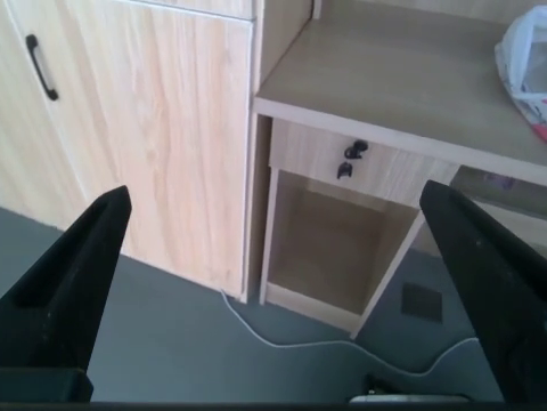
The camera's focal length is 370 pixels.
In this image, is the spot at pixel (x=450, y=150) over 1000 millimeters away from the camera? No
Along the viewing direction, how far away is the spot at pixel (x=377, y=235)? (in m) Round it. ~1.11 meters
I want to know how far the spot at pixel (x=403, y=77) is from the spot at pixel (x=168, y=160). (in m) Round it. ~0.45 meters
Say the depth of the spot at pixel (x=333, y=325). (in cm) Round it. ~105 centimeters
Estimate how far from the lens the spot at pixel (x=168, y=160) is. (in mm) ~731 millimeters
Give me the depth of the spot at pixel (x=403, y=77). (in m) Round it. ~0.64 meters
